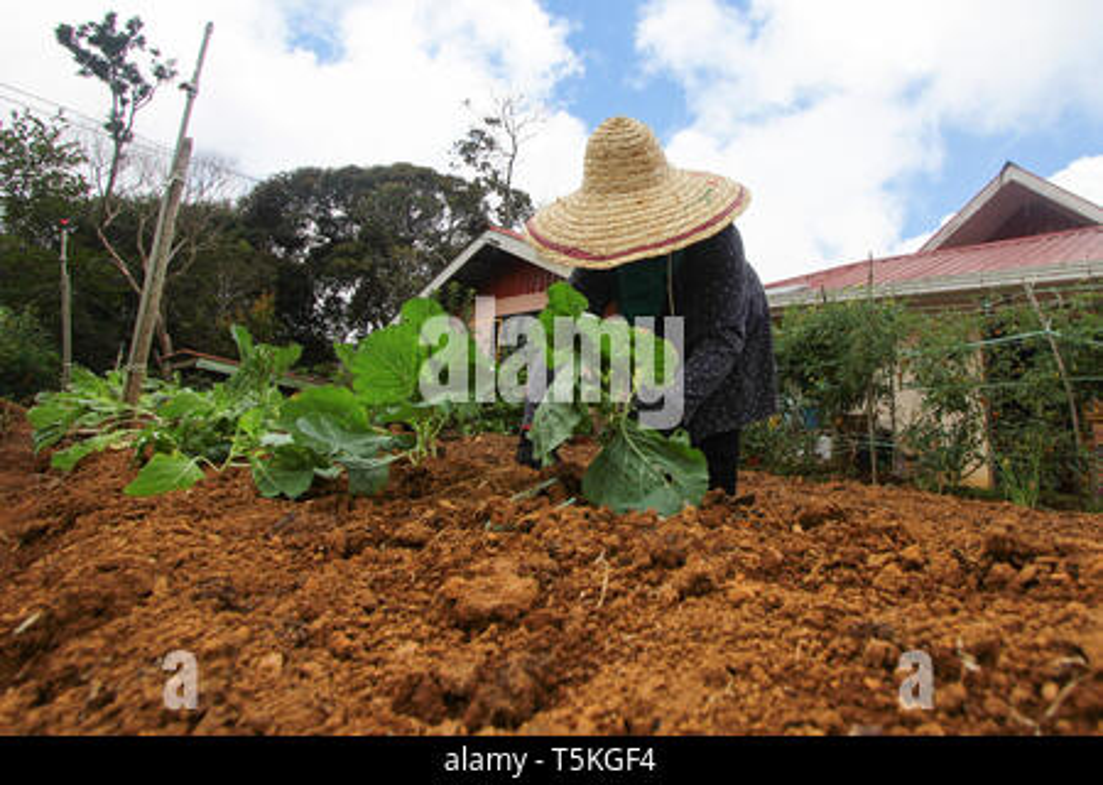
Q: width of the woman? (in cm)
A: ~59 cm.
Q: The straw hat at (633, 204) length? (in cm)
A: ~46 cm.
Q: What's the spatial distance between the woman at (670, 275) and the straw hat at (633, 204)? (in cm)
A: ~22 cm.
